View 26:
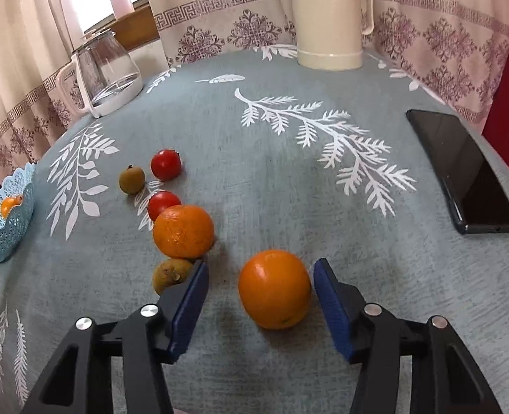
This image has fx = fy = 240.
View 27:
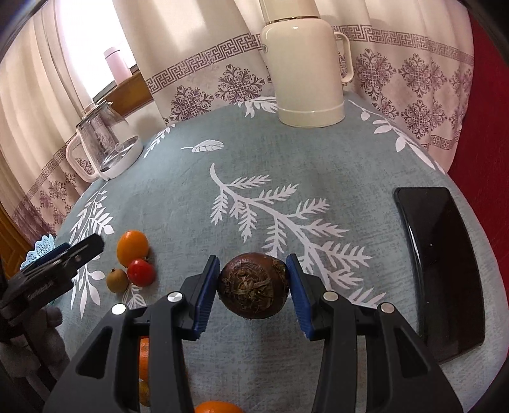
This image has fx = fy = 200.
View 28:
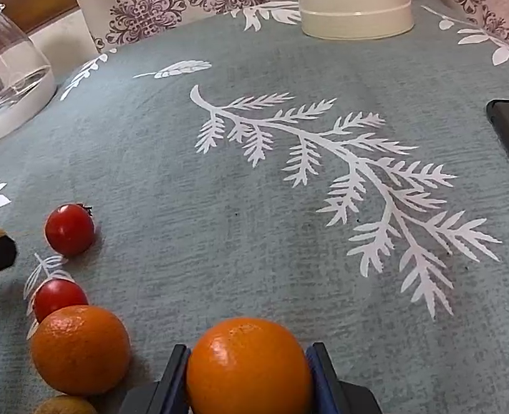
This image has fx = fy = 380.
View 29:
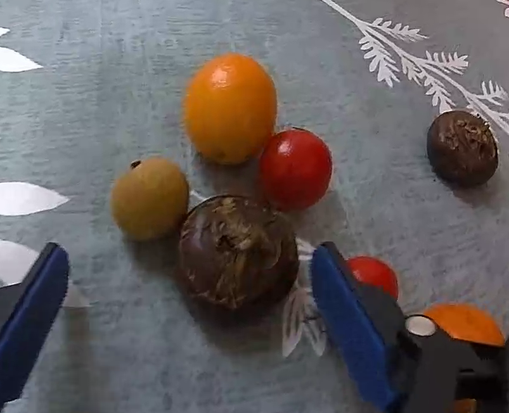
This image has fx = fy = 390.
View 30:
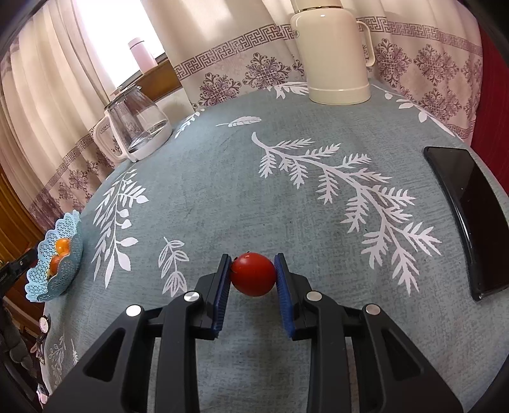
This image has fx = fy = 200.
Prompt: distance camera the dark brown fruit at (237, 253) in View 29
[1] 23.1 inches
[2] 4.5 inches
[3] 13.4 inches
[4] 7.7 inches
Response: 2

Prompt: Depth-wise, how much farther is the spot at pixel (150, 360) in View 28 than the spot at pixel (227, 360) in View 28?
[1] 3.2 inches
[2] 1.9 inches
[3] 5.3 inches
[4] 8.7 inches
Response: 2

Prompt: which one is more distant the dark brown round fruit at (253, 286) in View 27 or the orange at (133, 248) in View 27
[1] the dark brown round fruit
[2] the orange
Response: 2

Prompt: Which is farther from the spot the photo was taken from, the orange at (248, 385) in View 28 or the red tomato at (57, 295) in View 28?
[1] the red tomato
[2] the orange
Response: 1

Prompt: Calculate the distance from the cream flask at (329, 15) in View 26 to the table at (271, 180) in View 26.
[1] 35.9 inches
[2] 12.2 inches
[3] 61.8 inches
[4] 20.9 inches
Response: 2

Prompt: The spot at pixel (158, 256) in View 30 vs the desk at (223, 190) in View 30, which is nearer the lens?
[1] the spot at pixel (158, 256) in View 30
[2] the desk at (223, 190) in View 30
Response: 1

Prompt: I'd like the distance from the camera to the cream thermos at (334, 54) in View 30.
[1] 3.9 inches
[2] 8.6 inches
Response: 2

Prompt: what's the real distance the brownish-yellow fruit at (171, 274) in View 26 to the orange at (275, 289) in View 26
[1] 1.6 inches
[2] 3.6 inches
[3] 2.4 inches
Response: 3

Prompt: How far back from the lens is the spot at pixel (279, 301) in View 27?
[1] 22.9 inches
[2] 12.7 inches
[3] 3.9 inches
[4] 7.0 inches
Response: 3

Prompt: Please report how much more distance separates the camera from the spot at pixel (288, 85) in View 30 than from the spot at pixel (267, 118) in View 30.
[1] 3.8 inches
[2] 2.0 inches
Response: 1

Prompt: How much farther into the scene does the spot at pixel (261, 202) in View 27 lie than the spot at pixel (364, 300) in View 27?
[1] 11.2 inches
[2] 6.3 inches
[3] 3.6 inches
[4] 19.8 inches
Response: 3

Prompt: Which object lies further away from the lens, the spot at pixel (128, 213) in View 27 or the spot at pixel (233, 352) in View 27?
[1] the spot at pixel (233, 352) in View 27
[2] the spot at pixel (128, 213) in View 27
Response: 2

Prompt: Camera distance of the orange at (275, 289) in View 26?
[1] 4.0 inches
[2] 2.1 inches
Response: 1

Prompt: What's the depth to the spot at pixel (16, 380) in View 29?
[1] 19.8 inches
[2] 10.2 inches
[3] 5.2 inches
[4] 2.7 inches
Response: 4

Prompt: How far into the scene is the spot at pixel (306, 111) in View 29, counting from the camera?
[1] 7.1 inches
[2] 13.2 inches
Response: 1

